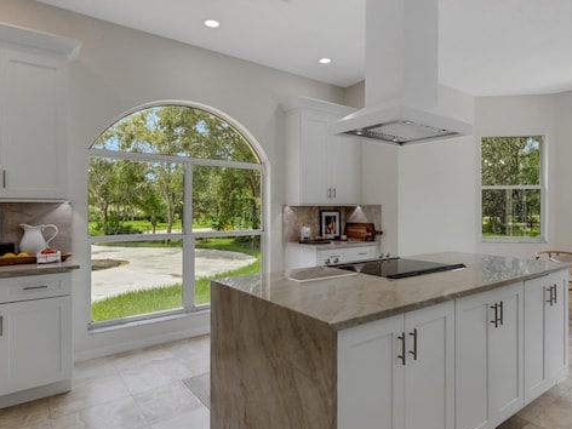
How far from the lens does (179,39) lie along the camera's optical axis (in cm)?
380

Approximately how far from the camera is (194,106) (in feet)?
13.3

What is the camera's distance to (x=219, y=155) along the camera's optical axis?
14.1ft

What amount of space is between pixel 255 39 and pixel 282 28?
1.24 ft

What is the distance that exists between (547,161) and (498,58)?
6.95 feet

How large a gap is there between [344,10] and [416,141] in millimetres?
1306

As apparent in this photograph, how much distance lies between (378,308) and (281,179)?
3.17 m

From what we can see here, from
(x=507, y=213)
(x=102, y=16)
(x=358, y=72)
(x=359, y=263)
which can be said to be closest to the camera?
(x=359, y=263)

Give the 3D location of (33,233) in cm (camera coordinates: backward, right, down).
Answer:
(-304, -199, 15)

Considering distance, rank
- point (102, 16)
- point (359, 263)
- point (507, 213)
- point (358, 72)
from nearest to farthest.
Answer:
point (359, 263) < point (102, 16) < point (358, 72) < point (507, 213)

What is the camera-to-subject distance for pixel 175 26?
3516 millimetres

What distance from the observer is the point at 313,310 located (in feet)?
4.99

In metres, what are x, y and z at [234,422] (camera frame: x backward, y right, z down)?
(-1.94, -0.26, 1.08)

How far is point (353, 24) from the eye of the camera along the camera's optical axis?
3366 mm

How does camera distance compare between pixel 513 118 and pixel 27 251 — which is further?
pixel 513 118

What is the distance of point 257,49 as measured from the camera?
13.0 ft

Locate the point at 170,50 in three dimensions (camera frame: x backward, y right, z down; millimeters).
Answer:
(-3814, -1175, -1683)

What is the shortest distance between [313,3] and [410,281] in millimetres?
2391

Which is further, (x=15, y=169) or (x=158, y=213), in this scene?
(x=158, y=213)

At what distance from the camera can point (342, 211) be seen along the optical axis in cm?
514

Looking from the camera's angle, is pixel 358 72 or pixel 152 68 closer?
pixel 152 68

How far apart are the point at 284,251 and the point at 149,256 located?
5.17 ft

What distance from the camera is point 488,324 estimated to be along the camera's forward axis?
2.02 meters
